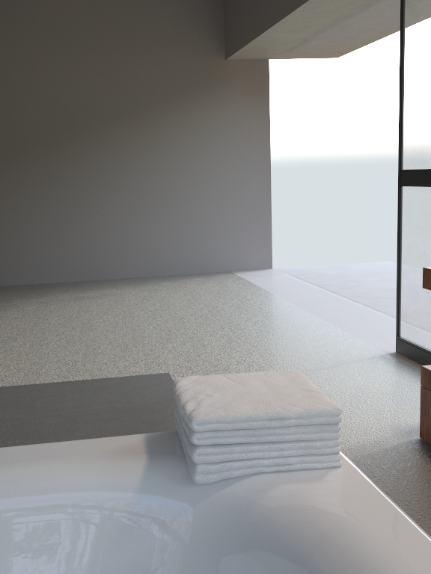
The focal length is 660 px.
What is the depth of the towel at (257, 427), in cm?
147.8
